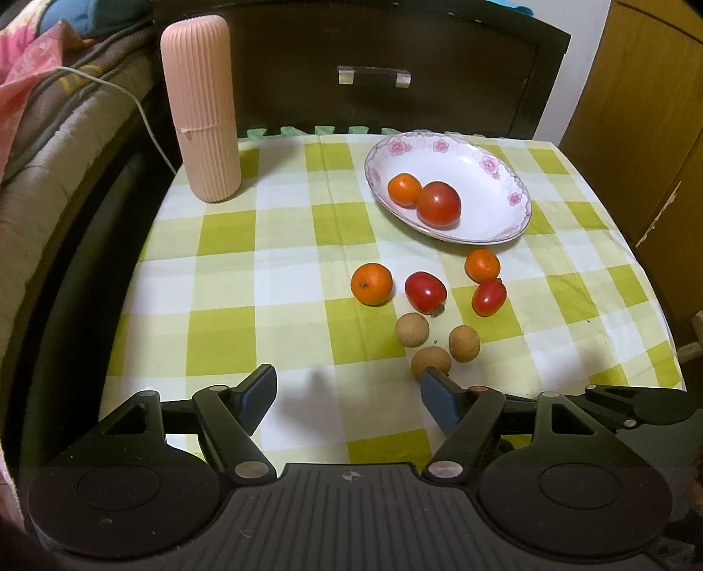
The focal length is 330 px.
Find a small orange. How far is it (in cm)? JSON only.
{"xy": [372, 280], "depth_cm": 24.8}
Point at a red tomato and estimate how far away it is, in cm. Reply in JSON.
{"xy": [425, 292], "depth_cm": 25.3}
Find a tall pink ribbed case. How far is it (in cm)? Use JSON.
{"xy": [196, 56], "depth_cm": 18.1}
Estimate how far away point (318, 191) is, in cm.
33.8
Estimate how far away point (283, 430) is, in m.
0.205
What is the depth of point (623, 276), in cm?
30.7
